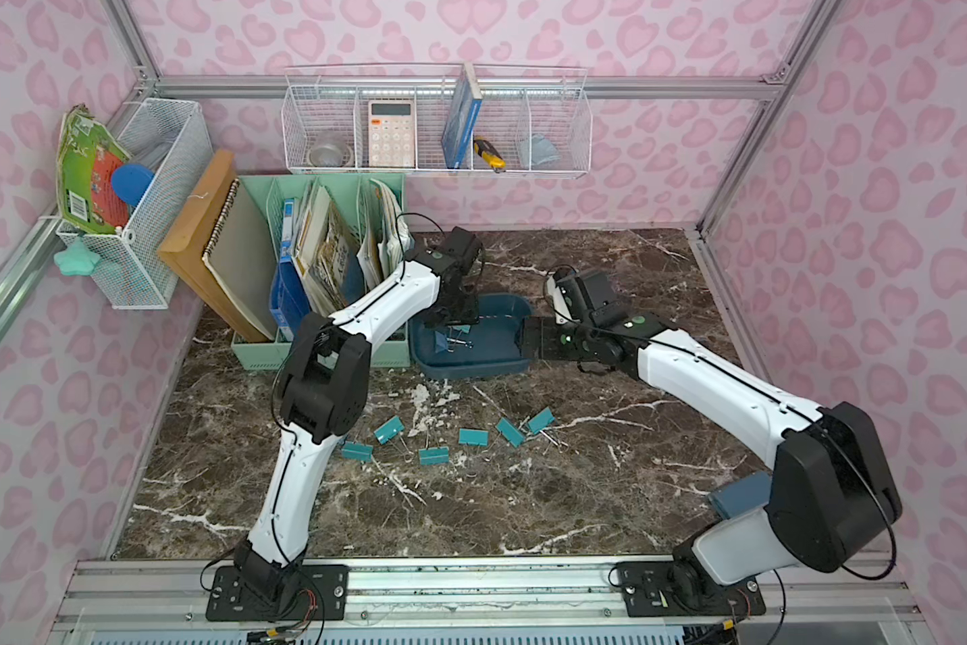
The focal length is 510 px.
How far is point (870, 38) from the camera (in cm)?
80.6
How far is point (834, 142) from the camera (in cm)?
88.2
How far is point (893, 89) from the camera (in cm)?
76.8
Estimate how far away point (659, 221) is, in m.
1.26
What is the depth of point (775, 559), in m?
0.53
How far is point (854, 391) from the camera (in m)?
0.85
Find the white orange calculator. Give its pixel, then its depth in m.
(392, 142), 0.958 m
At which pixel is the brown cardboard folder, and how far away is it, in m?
(184, 250), 0.750 m
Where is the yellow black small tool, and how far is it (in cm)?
(486, 150), 96.4 cm
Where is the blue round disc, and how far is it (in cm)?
(129, 181), 76.9 cm
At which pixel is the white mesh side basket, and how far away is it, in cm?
(138, 268), 74.6 cm
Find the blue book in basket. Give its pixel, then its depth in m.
(459, 131), 0.906 m
